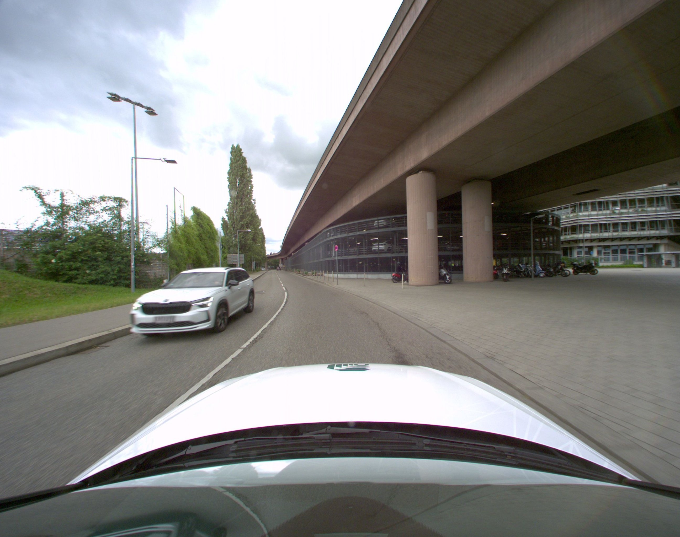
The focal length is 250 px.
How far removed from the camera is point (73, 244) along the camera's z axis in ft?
48.4

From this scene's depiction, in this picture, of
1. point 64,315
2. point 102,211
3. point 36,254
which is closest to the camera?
point 64,315

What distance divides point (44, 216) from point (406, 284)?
21.9 m

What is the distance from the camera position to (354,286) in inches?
702

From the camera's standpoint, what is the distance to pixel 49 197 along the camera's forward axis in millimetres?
14761

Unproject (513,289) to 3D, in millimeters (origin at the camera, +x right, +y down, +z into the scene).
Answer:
(8094, 1056, 12223)

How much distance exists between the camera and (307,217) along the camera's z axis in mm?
45169

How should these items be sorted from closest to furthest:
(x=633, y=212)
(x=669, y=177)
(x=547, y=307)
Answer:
(x=547, y=307) → (x=669, y=177) → (x=633, y=212)

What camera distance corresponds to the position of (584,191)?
2358cm

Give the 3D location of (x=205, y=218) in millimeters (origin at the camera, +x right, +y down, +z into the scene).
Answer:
(-16437, -5660, 30104)

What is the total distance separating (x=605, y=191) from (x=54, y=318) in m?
36.6

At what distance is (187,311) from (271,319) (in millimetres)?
2173

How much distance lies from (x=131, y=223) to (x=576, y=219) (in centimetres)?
6867

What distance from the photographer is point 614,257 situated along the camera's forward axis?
44.0 m

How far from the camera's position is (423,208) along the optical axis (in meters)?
16.7

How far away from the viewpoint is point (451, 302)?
9.15m

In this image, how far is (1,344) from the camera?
197 inches

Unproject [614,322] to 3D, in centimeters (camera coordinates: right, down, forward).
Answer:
(569, 115, 536)

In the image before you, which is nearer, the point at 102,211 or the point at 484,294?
the point at 484,294

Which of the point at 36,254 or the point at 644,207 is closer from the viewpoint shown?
the point at 36,254

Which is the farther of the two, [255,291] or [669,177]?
[669,177]

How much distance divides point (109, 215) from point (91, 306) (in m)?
9.71

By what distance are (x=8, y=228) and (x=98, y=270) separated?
4362 mm
